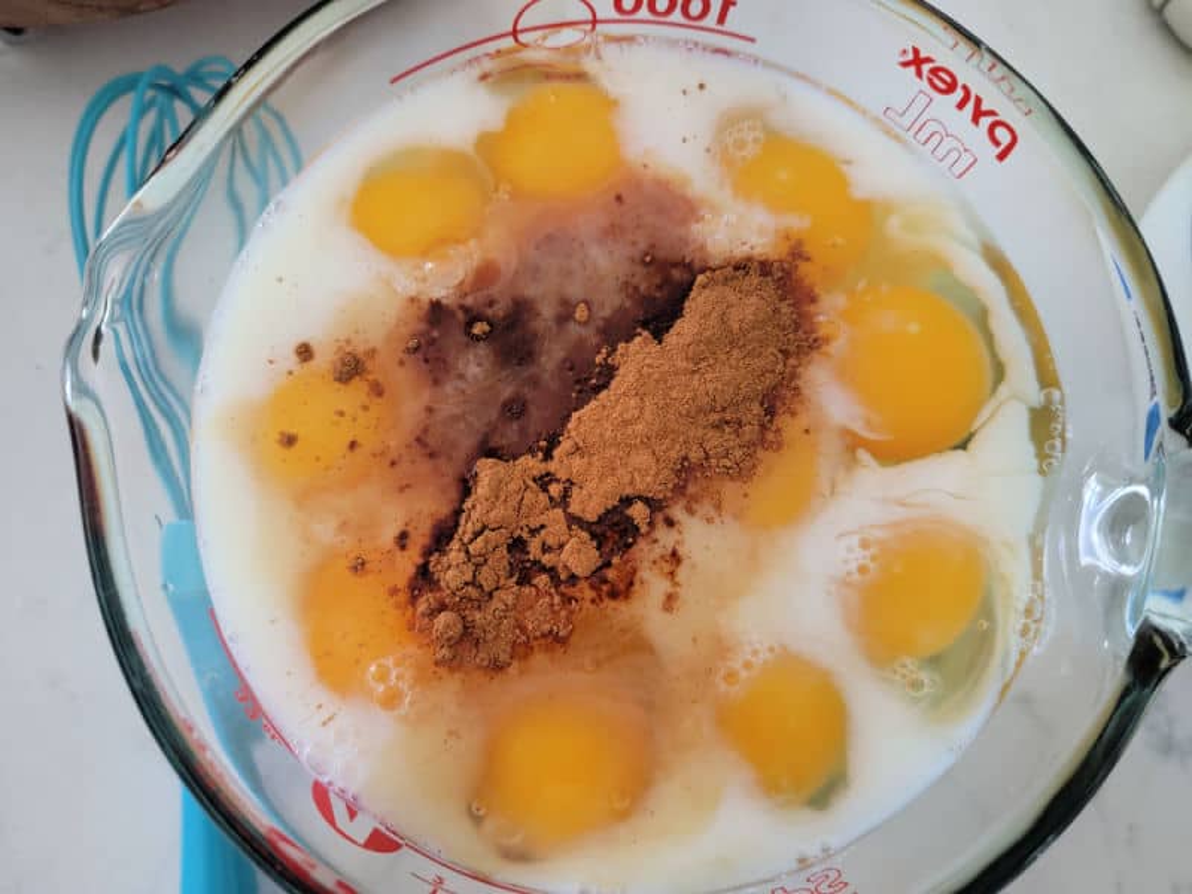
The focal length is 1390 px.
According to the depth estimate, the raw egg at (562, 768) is 0.295 m from the camera.
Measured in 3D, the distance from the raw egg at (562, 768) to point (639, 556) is 0.048 m.
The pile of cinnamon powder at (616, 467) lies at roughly 0.290 m from the camera.
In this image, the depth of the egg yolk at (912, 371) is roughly 0.303 m.
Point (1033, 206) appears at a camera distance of 0.301 m.
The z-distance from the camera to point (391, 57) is 0.311 m.
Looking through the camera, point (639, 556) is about 0.296 m away.
